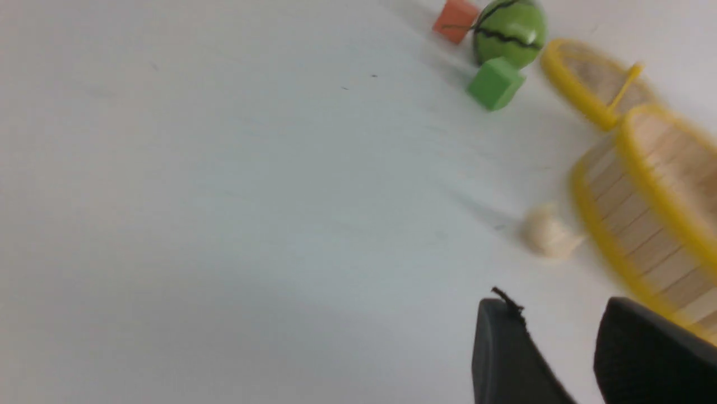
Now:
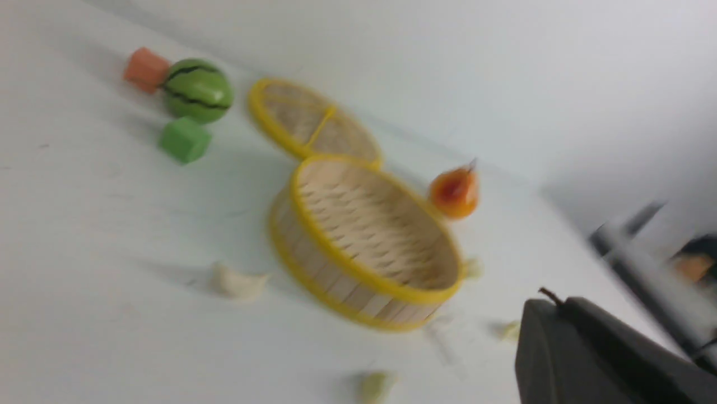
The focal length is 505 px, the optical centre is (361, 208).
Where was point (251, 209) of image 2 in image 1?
[555, 168]
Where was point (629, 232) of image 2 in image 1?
out of view
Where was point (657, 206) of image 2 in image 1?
out of view
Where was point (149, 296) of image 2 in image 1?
[478, 231]
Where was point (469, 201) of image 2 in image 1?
out of view
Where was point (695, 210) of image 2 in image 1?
out of view
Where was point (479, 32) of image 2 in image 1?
out of view
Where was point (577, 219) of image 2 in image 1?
out of view
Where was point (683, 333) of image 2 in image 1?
out of view
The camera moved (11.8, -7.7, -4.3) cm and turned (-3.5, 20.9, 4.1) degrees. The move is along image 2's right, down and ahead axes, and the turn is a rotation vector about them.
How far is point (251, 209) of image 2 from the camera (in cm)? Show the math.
In image 1: (555, 168)
Lens distortion: small
With the camera's turn undone = (555, 168) rotated by (3.5, -20.9, -4.1) degrees = (359, 134)
Parallax in x = 359 − 251 = 108 px
Pixels from centre = 359 − 361 = -2 px
Depth = (focal length × move right − pixels from centre × move ahead) ÷ parallax = (505 × 11.8 − (-2) × (-4.3)) ÷ 108 = (5959 − 8.6) ÷ 108 = 5950.4 ÷ 108 = 55.1 cm
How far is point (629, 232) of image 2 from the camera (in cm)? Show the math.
In image 1: out of view, so can't triangulate
Depth by eye ≈ 151.8 cm
